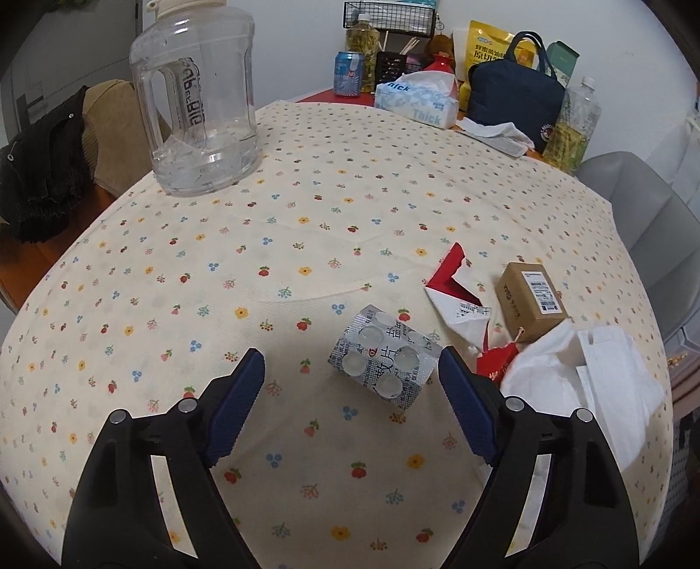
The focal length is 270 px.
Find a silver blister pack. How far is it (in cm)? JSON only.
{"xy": [385, 357], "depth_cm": 10.7}
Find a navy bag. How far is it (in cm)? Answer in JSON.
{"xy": [516, 96], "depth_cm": 38.5}
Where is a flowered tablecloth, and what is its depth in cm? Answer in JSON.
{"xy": [285, 244], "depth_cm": 18.0}
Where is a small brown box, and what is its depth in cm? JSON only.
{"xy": [530, 301], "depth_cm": 13.0}
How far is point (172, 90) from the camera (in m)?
0.142
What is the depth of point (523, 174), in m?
0.325
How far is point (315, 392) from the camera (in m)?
0.119
